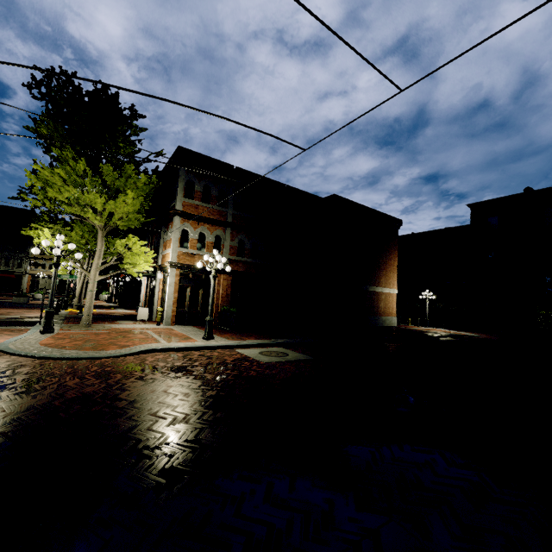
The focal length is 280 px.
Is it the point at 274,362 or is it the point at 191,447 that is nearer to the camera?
the point at 191,447

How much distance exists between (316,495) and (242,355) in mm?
6588

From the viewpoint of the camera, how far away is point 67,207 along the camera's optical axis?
482 inches

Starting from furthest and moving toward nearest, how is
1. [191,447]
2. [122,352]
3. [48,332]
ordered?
[48,332], [122,352], [191,447]

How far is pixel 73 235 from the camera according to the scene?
12602 mm

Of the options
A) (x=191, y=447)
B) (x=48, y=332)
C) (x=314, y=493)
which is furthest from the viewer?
(x=48, y=332)

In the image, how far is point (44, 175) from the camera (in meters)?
11.2

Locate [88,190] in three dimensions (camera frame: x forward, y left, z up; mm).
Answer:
(11367, 7726, 3534)

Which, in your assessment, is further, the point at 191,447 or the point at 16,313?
the point at 16,313

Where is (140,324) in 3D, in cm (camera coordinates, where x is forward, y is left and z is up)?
(1442, 710, -255)

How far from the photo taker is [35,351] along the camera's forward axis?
25.5ft

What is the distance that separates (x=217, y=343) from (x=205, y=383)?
4295mm

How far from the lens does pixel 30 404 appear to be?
14.8 feet

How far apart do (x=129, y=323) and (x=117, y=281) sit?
19692mm

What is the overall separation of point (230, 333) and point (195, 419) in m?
9.36

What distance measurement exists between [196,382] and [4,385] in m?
3.51

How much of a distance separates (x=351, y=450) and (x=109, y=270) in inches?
1191

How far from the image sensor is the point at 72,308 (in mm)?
22062

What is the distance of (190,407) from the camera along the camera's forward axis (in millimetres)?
4766

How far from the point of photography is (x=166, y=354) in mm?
8594

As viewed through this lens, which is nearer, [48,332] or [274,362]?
[274,362]

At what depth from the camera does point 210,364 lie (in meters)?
7.80

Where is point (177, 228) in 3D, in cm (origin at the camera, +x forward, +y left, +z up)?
(1495, 535, 259)
